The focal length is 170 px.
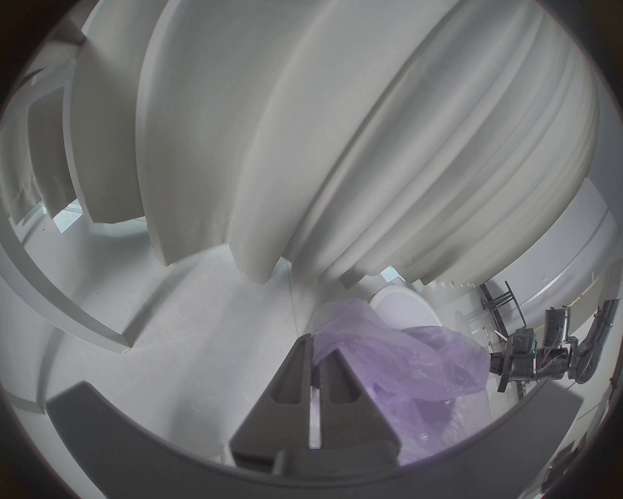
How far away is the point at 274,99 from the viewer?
169 mm

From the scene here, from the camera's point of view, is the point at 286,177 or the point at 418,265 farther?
the point at 418,265

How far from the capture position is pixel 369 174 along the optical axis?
234mm

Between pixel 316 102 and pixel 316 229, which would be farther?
pixel 316 229

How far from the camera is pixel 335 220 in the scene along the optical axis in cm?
30.1

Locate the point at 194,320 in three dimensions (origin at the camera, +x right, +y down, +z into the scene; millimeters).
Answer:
(-245, 148, 294)

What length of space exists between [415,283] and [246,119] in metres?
0.878

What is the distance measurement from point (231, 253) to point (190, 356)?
252 mm

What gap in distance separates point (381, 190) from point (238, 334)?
1.266 ft

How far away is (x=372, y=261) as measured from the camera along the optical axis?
1.251ft

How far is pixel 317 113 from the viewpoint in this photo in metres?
0.154

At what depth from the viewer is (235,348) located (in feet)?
0.988

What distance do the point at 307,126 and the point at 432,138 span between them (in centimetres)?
16.5

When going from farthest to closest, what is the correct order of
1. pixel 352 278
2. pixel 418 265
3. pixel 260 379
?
pixel 418 265
pixel 352 278
pixel 260 379

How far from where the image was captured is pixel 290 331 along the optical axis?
14.25 inches

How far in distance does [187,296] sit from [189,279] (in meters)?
0.041

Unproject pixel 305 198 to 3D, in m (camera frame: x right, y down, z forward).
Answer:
(-0.007, -0.069, 0.215)

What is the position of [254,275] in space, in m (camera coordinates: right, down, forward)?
(-0.125, 0.056, 0.362)

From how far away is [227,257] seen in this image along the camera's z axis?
0.397 m

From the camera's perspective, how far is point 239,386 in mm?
259

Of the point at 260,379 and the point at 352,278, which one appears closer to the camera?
the point at 260,379

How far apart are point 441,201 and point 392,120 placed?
0.549ft

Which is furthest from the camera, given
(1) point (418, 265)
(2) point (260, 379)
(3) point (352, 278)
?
(1) point (418, 265)
